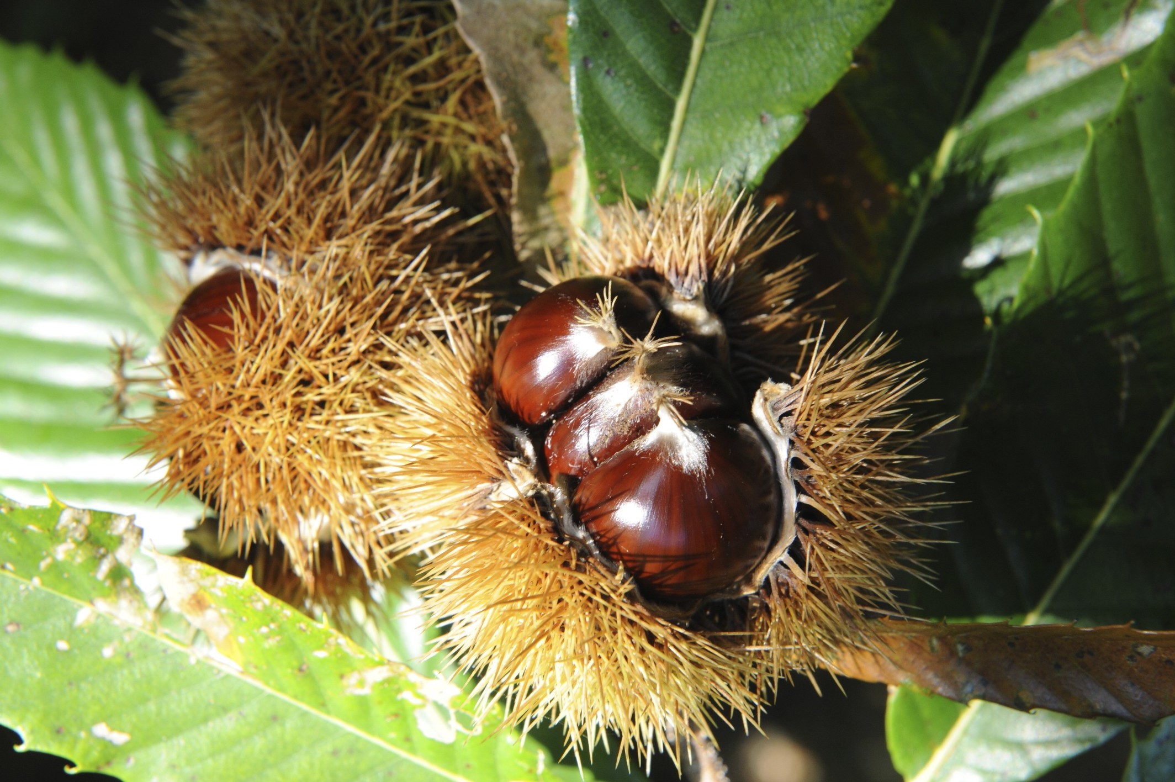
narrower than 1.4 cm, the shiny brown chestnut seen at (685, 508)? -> No
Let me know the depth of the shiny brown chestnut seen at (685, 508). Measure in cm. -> ~13.9 cm
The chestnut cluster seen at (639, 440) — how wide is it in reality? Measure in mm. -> ~30 mm
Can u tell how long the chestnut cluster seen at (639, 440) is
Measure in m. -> ~0.051 m
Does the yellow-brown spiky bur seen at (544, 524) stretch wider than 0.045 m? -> Yes
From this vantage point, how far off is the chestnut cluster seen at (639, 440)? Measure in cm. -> ~14.3 cm
